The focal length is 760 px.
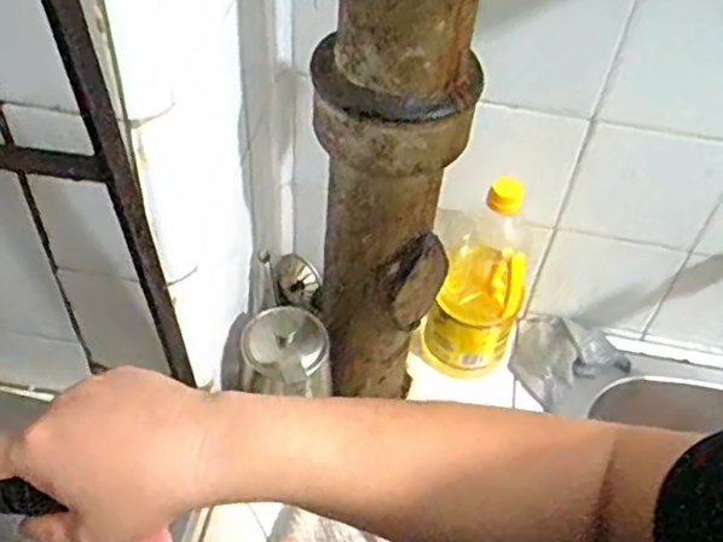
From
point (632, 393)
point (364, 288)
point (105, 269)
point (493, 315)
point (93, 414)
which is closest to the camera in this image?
point (93, 414)

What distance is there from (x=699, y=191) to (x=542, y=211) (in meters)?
0.166

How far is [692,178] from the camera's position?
801 millimetres

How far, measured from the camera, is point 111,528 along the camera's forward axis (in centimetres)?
34.7

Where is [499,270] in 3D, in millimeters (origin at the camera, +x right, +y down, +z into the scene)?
(152, -1, 834)

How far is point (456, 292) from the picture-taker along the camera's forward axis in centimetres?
89.2

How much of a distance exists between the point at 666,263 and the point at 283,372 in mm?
480

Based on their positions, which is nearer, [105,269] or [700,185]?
[105,269]

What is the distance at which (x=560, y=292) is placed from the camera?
970 millimetres

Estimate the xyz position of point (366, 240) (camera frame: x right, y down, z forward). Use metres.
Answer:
(0.005, -0.028, 0.693)

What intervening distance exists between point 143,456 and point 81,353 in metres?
0.386

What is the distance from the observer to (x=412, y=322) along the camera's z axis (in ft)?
2.563

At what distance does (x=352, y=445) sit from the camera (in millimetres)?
355

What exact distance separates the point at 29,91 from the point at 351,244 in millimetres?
319

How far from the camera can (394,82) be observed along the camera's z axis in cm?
55.1

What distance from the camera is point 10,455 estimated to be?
350 millimetres

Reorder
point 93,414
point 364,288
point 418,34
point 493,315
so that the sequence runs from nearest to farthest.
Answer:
1. point 93,414
2. point 418,34
3. point 364,288
4. point 493,315

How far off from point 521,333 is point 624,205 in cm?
24.6

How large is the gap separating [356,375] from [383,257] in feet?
0.641

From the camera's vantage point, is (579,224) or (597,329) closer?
(579,224)

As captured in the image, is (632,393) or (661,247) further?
(632,393)

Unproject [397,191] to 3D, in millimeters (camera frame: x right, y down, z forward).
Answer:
(30, -66, 632)

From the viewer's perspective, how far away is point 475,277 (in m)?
0.880
